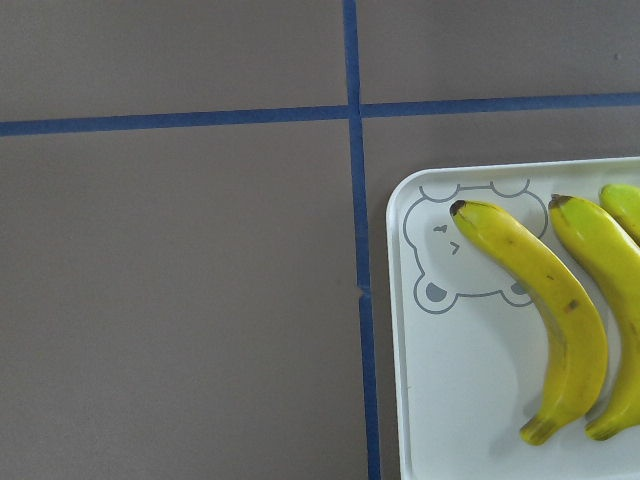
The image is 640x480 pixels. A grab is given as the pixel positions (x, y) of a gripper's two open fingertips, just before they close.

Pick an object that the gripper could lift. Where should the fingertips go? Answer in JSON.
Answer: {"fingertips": [[509, 306], [584, 284]]}

